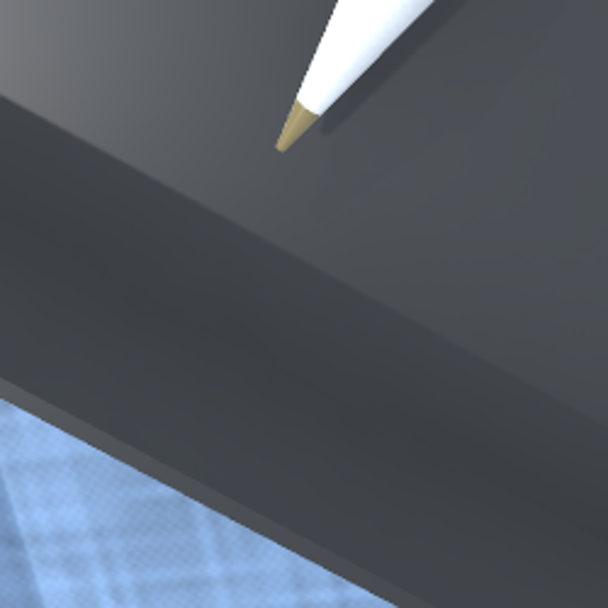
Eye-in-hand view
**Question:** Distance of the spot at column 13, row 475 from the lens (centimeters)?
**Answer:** Its depth is about 19.8 centimeters.

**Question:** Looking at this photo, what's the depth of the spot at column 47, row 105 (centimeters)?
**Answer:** Approximately 17.1 centimeters.

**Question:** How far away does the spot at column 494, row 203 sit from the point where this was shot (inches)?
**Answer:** Roughly 6.5 inches from the viewpoint.

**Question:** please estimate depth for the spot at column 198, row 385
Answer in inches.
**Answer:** Roughly 6.4 inches from the viewpoint.

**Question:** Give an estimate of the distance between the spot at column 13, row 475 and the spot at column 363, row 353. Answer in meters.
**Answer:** I get 0.065 meters.

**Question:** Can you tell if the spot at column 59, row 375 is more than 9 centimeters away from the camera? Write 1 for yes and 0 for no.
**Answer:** 1

